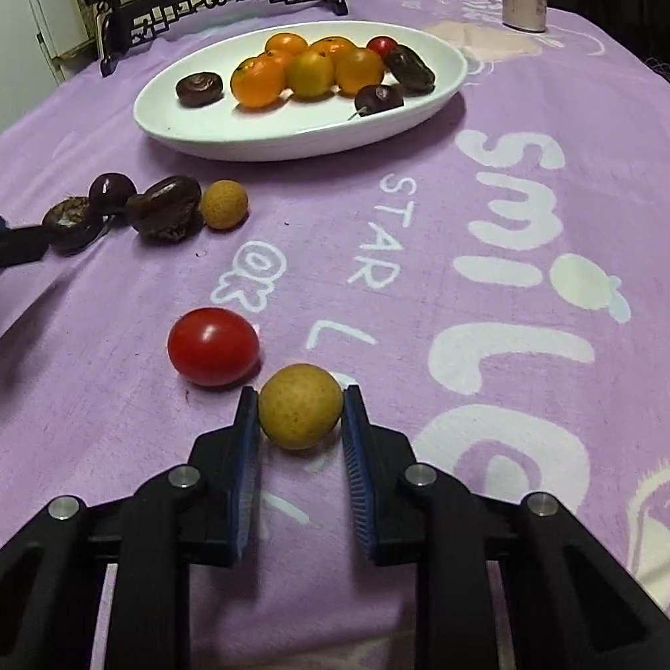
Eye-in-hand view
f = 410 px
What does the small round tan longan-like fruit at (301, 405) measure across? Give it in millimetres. 26 mm
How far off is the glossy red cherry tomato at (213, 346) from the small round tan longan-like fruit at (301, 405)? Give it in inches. 1.7 in
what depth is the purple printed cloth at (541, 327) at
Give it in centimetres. 14.2 cm
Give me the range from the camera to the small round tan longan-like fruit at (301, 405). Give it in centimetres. 10.8 cm
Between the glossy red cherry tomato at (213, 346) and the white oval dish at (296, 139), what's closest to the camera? the glossy red cherry tomato
